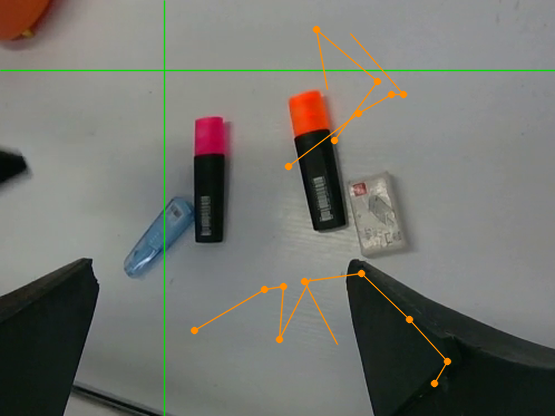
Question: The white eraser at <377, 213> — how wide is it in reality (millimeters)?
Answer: ~29 mm

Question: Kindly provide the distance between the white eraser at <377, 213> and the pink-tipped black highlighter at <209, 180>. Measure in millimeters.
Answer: ~135 mm

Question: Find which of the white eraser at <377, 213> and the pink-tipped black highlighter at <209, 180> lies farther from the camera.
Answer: the pink-tipped black highlighter

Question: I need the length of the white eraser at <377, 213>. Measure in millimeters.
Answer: ~52 mm

